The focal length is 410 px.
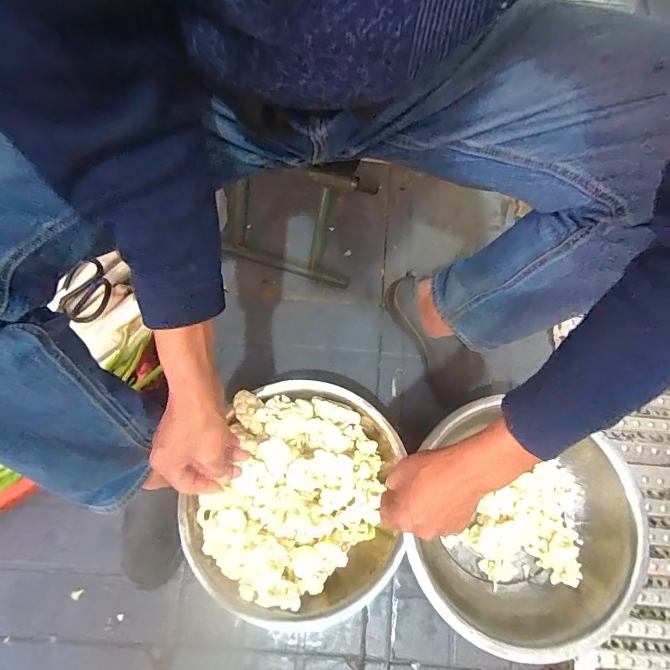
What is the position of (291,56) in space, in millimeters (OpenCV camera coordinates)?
(-30, -195, 305)

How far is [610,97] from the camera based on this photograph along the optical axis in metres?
0.313

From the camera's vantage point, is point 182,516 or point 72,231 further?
point 182,516

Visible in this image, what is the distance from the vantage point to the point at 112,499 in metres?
0.511

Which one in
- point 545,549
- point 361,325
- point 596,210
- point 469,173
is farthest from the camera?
point 361,325

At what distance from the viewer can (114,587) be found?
2.117 feet

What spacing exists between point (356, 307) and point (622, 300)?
1.752ft

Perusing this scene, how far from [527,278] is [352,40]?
31.1cm

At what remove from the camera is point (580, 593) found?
60.4 centimetres

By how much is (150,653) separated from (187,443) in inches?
17.80

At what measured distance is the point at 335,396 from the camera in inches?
25.69

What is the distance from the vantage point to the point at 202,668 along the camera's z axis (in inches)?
24.01

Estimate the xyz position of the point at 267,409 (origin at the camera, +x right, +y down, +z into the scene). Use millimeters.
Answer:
(-101, 115, 618)

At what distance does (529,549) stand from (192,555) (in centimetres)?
53.2

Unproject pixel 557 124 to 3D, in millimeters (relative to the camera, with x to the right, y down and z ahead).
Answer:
(182, -170, 340)

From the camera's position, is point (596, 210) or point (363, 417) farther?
point (363, 417)

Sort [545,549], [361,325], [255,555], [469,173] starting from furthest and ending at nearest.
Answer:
[361,325] → [545,549] → [255,555] → [469,173]

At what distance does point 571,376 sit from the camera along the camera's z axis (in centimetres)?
32.4

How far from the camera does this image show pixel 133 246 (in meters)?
0.348

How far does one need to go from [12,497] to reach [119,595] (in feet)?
0.734

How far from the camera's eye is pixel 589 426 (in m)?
0.312

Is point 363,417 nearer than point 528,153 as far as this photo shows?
No

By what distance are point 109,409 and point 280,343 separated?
0.359 metres
